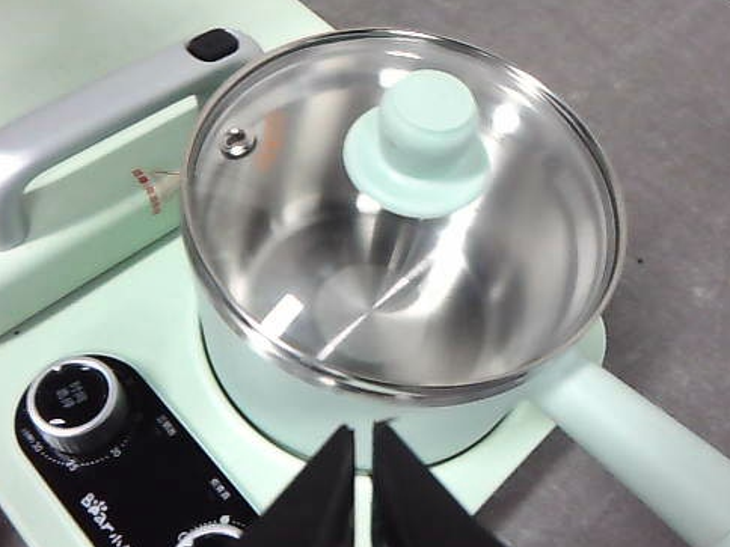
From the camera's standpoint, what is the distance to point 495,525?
1.080 ft

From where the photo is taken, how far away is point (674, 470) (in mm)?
230

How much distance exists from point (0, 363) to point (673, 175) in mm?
418

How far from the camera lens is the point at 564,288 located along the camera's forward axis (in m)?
0.237

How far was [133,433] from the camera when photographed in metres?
0.272

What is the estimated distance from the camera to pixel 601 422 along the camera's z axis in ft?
0.785

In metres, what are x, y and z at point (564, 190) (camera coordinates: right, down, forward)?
(0.075, -0.031, 0.256)

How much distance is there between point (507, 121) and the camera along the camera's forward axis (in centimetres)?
26.4

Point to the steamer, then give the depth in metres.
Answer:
(318,410), 0.227 metres

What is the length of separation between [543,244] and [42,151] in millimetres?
189

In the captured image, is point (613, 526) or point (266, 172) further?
point (613, 526)

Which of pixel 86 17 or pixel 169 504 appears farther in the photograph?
pixel 86 17

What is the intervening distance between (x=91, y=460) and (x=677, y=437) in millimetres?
216

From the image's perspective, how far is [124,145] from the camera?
0.302 metres

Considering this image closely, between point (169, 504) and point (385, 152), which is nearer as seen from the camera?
point (385, 152)

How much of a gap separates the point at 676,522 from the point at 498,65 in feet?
0.589

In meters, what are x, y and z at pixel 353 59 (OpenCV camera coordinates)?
(-0.005, -0.085, 0.272)

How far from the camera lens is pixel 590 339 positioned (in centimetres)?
32.3
